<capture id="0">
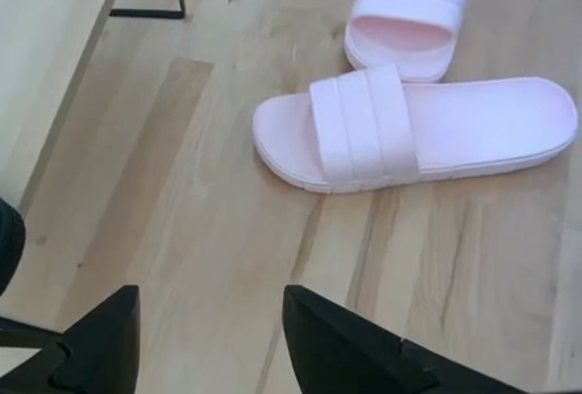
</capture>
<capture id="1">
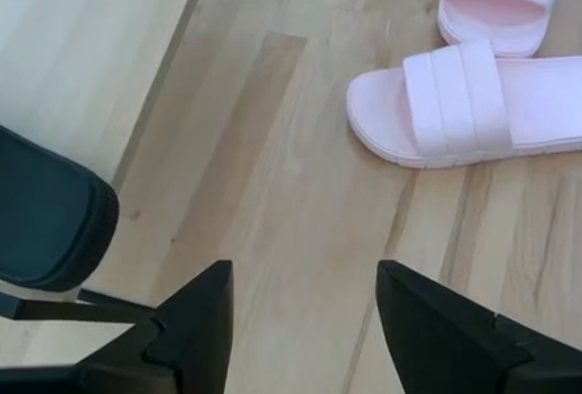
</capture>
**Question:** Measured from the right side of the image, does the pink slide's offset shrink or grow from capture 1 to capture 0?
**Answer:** Grow

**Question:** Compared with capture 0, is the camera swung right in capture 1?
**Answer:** No

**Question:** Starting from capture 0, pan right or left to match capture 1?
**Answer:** Left

